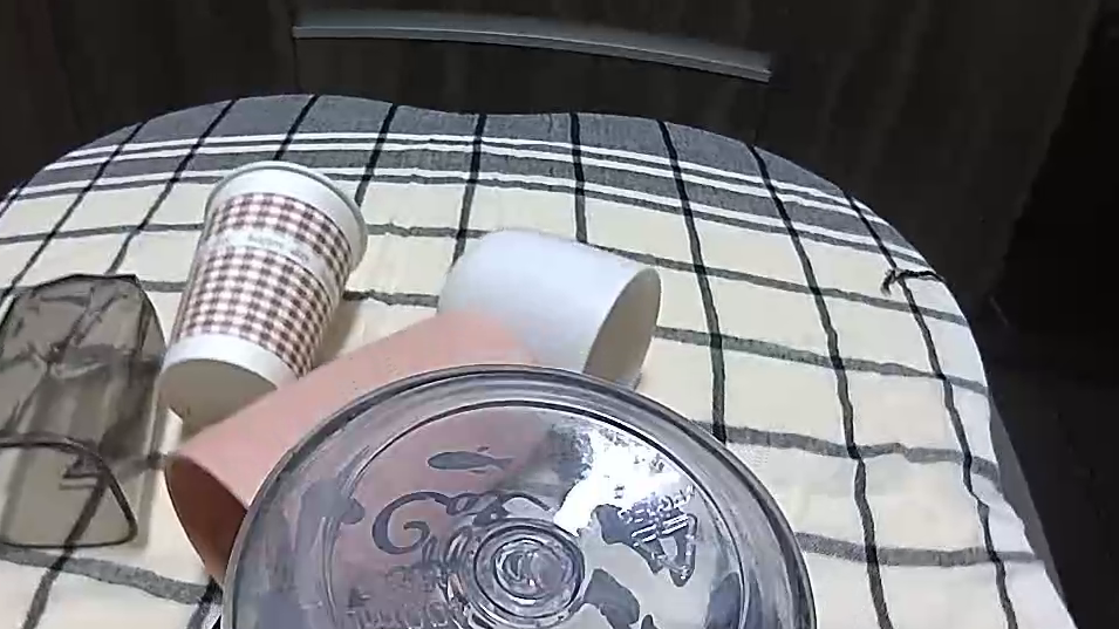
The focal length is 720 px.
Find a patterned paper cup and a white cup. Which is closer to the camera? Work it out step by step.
Patterned paper cup: pixel (281, 241), depth: about 25.6 cm
White cup: pixel (580, 305), depth: about 22.8 cm
Depths: 22.8 < 25.6
Closer to the camera: white cup
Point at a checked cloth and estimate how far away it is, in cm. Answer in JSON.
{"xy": [840, 378], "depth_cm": 30.2}
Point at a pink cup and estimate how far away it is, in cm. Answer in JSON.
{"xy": [424, 347], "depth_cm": 21.8}
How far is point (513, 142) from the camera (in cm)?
43.4
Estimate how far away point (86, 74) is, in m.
0.85
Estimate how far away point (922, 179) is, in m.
0.83
